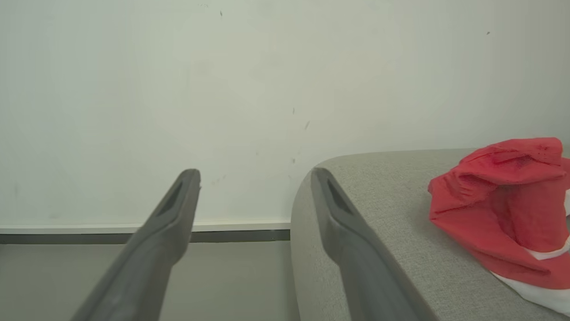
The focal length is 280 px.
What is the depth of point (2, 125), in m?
0.67
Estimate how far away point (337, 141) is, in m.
0.67
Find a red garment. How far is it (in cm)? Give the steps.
Pixel: (507, 195)
Edge pixels: (492, 272), (561, 157)
Span in the image = √((561 - 492)² + (272 - 157)²) = 134 px
True span ≈ 12.2 cm
Distance = focal length · true span / span in the image = 280 · 12.2 / 134 = 25.5 cm
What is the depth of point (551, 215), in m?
0.24
